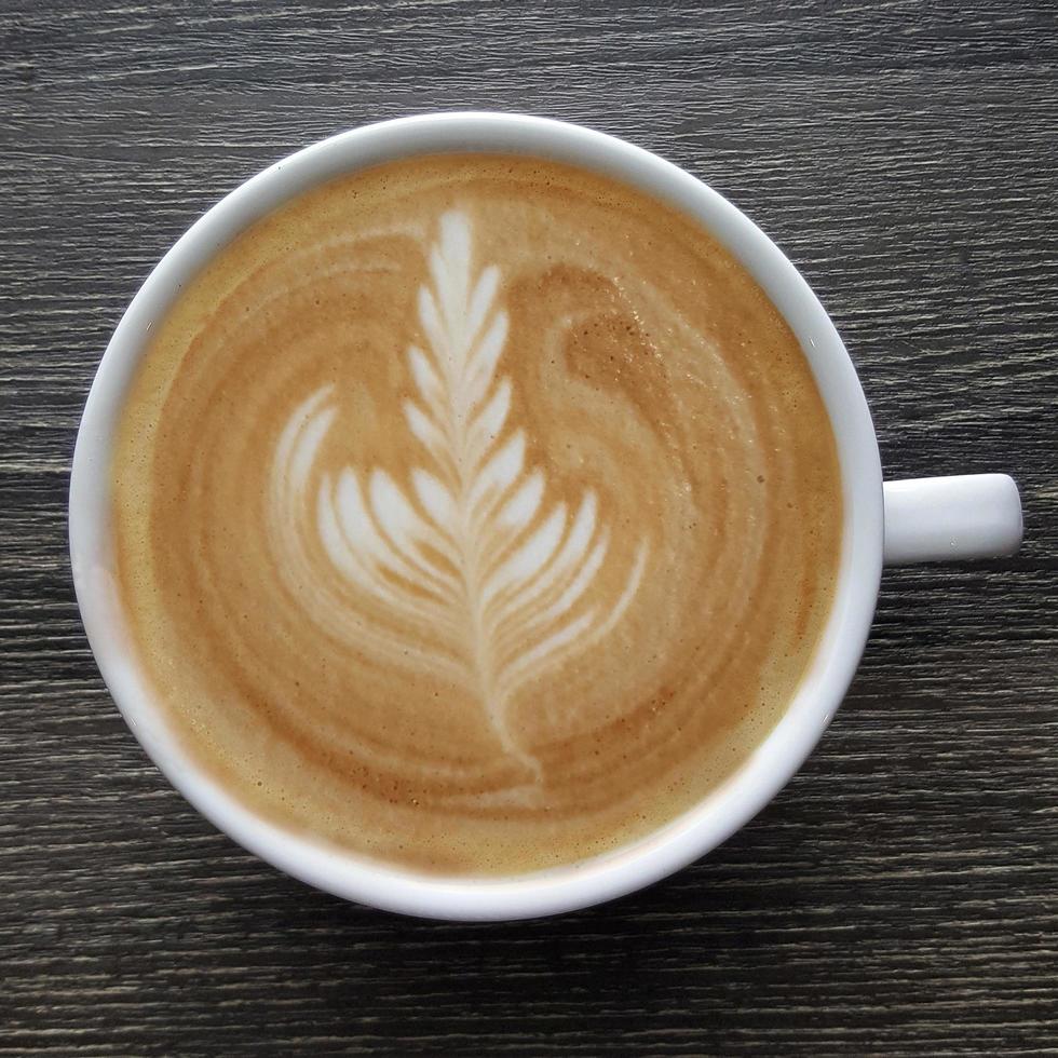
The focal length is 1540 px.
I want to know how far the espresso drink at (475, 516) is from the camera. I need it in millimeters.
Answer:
199 mm
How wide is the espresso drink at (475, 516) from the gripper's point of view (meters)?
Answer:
0.093 m
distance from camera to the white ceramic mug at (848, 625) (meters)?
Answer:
0.198 m
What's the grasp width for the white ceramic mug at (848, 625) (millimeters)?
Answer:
102 mm
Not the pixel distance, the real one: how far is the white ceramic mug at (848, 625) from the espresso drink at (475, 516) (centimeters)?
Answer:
5.0 cm
